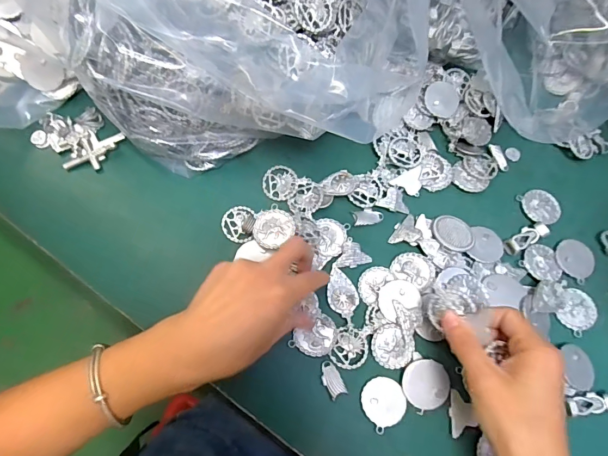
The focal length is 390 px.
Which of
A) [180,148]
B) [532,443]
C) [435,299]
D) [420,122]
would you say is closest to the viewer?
[532,443]

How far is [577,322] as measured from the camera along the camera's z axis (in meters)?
0.374

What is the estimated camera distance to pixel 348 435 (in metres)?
0.326

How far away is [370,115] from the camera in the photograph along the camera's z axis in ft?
1.314

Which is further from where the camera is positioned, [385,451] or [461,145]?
[461,145]

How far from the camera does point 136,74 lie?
0.967 ft

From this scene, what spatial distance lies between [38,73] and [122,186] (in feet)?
0.447

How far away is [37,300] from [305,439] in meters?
0.973

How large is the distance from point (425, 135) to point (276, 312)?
255 mm

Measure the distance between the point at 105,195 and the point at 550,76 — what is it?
0.481 meters

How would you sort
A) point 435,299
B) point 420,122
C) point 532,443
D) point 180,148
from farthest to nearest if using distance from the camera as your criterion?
1. point 420,122
2. point 180,148
3. point 435,299
4. point 532,443

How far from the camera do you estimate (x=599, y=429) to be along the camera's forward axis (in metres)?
0.347

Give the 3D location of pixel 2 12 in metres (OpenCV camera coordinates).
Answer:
(-0.282, -0.201, 0.344)

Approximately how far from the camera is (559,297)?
14.53 inches

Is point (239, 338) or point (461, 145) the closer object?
point (239, 338)

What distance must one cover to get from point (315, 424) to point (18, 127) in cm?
38.9

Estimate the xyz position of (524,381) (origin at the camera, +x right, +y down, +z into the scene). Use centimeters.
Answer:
(14.2, 9.9, 26.4)

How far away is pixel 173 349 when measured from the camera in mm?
261

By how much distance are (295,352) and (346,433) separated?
76 millimetres

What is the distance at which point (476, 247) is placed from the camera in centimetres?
38.0

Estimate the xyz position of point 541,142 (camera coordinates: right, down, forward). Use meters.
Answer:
(0.242, -0.088, 0.421)

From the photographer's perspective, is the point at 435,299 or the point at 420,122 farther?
the point at 420,122

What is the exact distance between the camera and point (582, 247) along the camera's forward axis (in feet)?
1.299
